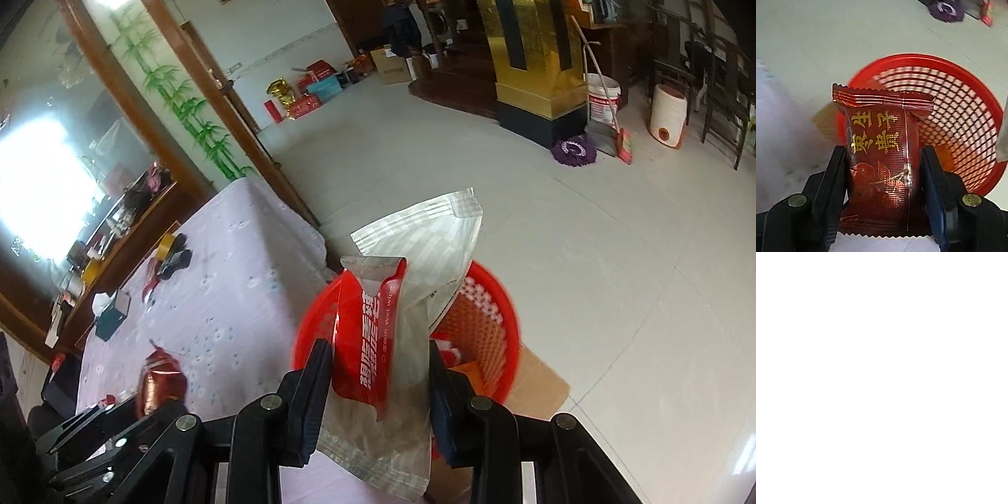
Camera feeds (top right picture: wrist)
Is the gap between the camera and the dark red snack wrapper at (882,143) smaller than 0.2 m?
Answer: yep
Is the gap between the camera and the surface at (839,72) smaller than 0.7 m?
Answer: nope
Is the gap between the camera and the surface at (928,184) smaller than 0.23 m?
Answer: yep
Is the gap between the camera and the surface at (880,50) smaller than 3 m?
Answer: yep
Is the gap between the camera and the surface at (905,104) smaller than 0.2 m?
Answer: yep
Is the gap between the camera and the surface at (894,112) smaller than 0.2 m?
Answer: yep
